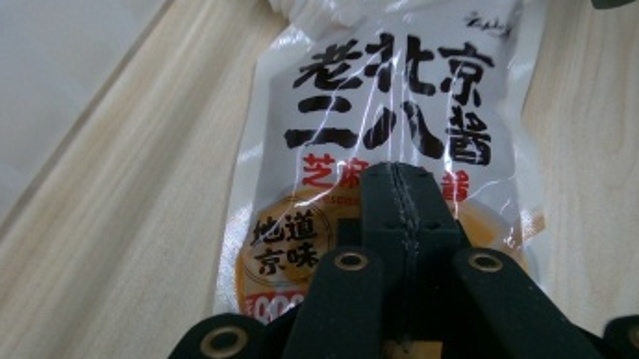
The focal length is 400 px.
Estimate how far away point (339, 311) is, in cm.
5.7
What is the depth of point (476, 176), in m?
0.110
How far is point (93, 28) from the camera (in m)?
0.103
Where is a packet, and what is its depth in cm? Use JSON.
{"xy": [393, 74], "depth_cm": 11.2}
